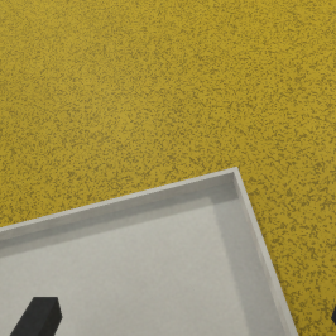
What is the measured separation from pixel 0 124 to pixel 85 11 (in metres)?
0.156

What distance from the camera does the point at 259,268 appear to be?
5.39 inches

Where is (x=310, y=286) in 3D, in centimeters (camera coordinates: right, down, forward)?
(7.4, 6.2, 13.1)

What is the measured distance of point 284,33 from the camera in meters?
0.229

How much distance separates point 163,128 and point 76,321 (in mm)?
139

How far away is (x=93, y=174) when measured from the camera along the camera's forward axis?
19.3 centimetres

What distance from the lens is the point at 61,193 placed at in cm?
19.0

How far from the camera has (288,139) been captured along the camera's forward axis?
6.99 inches

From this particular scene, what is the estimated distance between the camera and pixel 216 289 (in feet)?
0.445

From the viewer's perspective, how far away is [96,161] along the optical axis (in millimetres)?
199

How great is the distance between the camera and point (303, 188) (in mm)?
158

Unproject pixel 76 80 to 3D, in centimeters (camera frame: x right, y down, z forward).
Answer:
(-8.3, -7.8, 25.0)
